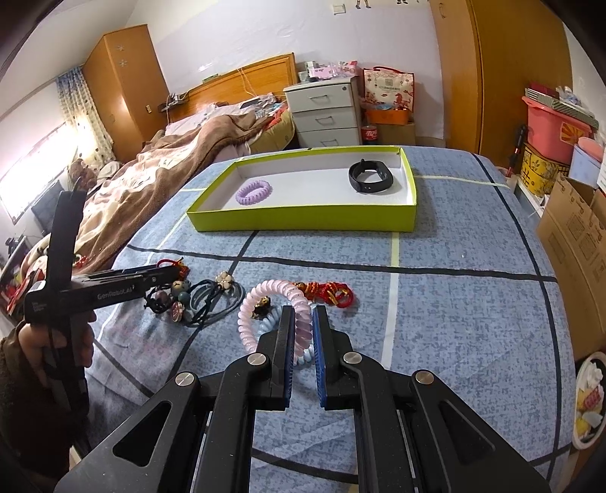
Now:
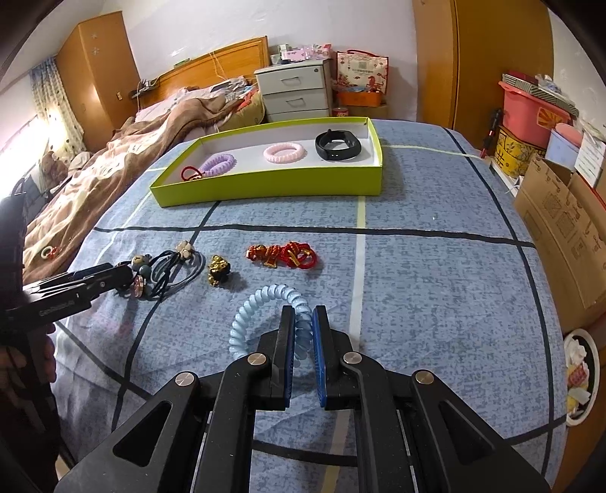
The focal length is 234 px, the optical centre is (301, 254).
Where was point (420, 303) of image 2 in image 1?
[446, 341]
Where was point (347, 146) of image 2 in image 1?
[380, 178]
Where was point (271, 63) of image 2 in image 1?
[299, 81]
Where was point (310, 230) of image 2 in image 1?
[347, 267]
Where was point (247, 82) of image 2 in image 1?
[276, 99]
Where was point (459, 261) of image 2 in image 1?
[485, 300]
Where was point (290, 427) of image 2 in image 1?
[321, 450]
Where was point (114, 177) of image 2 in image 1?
[146, 191]
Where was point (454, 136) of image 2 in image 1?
[483, 163]
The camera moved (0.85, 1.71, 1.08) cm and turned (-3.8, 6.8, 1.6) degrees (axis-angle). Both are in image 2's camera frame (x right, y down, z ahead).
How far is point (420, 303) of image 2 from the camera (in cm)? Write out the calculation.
In image 1: (446, 341)
Lens distortion: too large to triangulate
Depth by eye: about 13.4 cm
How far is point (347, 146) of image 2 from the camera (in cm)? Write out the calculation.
In image 1: (380, 178)
Lens distortion: too large to triangulate
Depth by eye: about 28.2 cm
